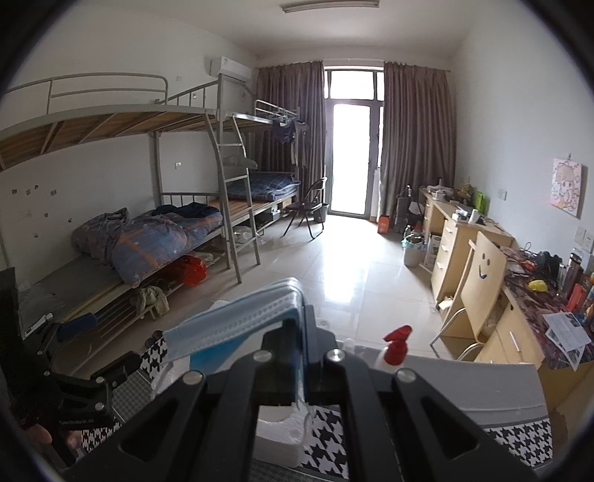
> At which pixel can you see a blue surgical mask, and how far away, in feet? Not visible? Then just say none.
[238, 326], 0.4 ft
